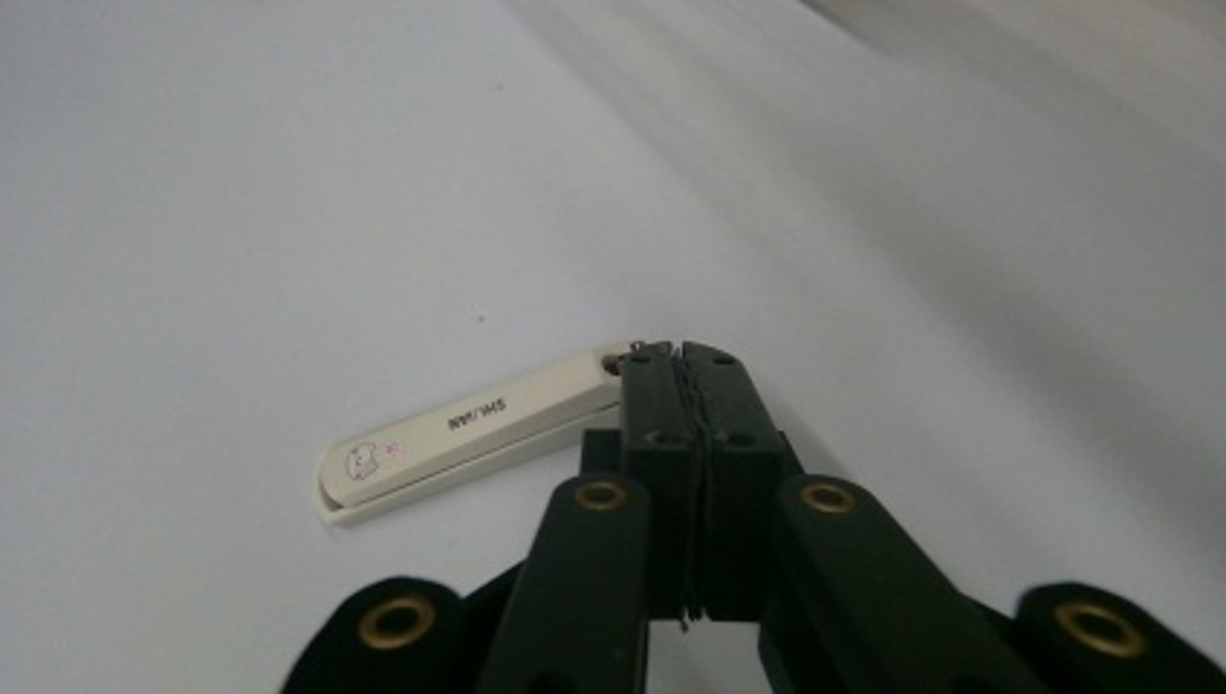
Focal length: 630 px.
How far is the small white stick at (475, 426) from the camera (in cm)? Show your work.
True size ≈ 1.6 cm
Edge pixels: (465, 398), (493, 471)
Size in the image = √((493 − 465)² + (471 − 398)²) = 78 px
Distance = focal length × true size / size in the image = 630 × 1.6 / 78 = 12.9 cm
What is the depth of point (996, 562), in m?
0.11
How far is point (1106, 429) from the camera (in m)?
0.12
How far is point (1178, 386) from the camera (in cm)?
11.7
